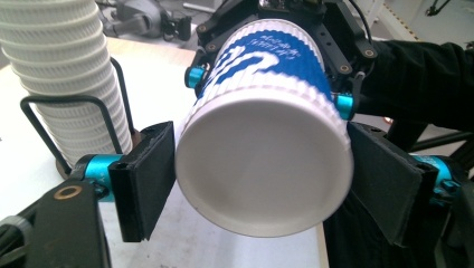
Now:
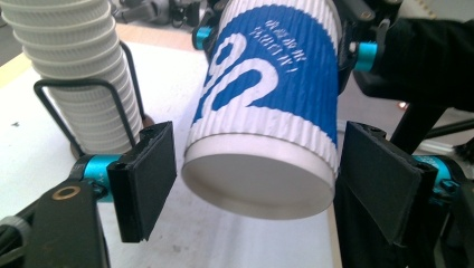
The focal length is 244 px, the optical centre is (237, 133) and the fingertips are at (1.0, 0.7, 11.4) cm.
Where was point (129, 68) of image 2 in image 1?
[119, 84]
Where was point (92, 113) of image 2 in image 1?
[79, 129]
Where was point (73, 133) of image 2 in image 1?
[59, 149]
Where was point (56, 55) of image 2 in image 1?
[45, 72]
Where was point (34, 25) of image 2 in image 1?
[24, 42]
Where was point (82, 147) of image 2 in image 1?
[68, 163]
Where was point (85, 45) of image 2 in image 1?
[75, 62]
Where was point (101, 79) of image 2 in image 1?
[90, 96]
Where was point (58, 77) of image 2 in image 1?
[46, 93]
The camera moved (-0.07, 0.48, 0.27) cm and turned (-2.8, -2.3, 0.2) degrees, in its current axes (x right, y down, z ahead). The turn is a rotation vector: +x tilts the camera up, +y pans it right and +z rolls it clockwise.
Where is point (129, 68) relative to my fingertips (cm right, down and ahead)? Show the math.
Same point in image 1: (119, 84)
Lens distortion: small
Without the rotation = (119, 84) rotated by (2.8, 2.3, -0.2) degrees = (129, 73)
Disparity in y = 73 - 68 = 5 px, too small to triangulate
Depth by eye ≈ 29.1 cm
Right of the camera ≈ -13.0 cm
Down from the camera ≈ -7.9 cm
Offset = (right, down, depth) - fingertips = (-13.0, -7.9, 29.1) - (1.0, 0.7, 11.4) = (-14.0, -8.6, 17.7) cm
If I closed now, would that point be between the fingertips? no
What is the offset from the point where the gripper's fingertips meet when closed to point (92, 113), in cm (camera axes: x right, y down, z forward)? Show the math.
Same point in image 1: (79, 129)
Lens distortion: small
Without the rotation = (79, 129) rotated by (2.8, 2.3, -0.2) degrees = (92, 118)
Disparity in y = 118 - 113 = 5 px, too small to triangulate
Depth by eye ≈ 24.7 cm
Right of the camera = (x - centre x) * depth / focal length = (92 - 237) * 24.7 / 244 = -14.7 cm
Down from the camera = (y - centre y) * depth / focal length = (113 - 133) * 24.7 / 244 = -2.0 cm
Offset = (right, down, depth) - fingertips = (-14.7, -2.0, 24.7) - (1.0, 0.7, 11.4) = (-15.7, -2.7, 13.3) cm
If I closed now, would that point be between the fingertips? no
